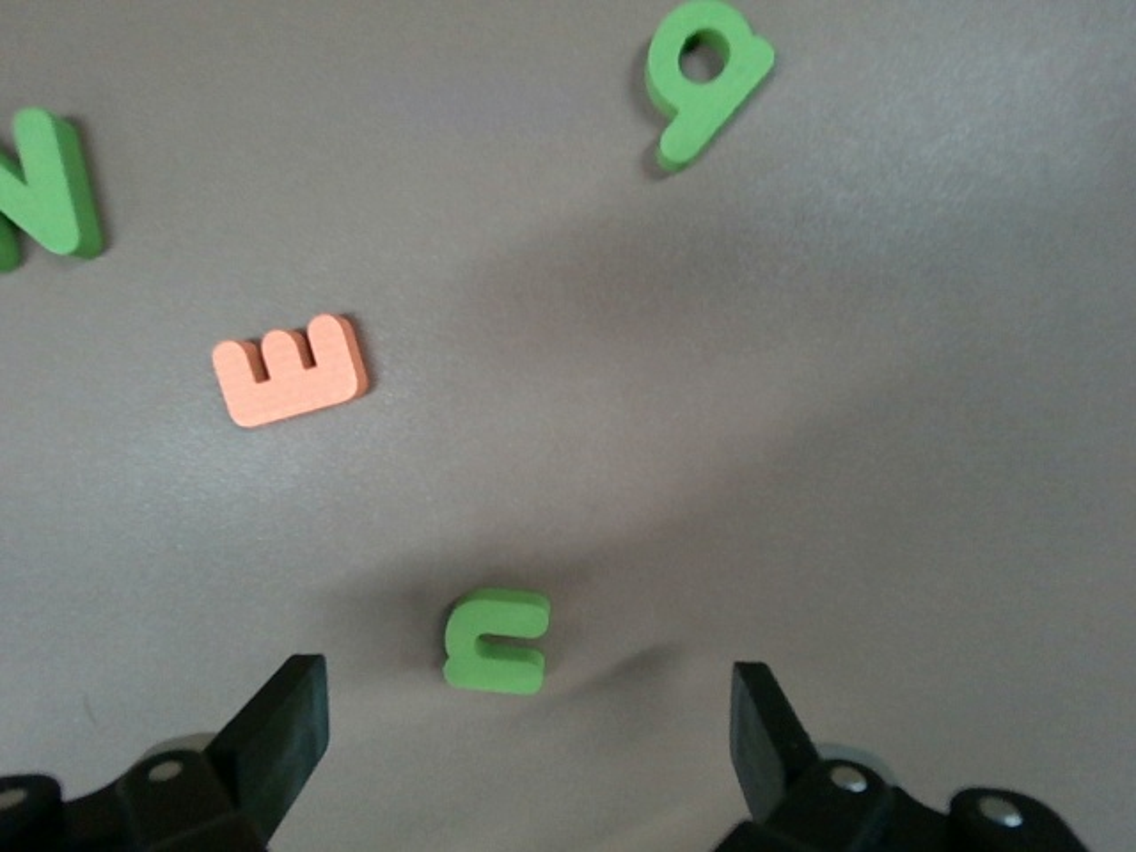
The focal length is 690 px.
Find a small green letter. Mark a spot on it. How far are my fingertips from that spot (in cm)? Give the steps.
Where the fingertips would meet: at (530, 693), depth ≈ 16.4 cm
Small green letter: at (700, 107), depth ≈ 15.0 cm
Forward = object depth − fingertip depth = 15.0 − 16.4 = -1.4 cm
Right of the fingertips ≈ 3.8 cm
Down from the fingertips ≈ -13.4 cm
Total distance = √(forward² + right² + down²) = √((-1.4)² + 3.8² + (-13.4)²) = 14.0 cm
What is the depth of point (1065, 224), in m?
0.16
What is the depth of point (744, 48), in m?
0.15
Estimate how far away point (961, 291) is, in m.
0.16
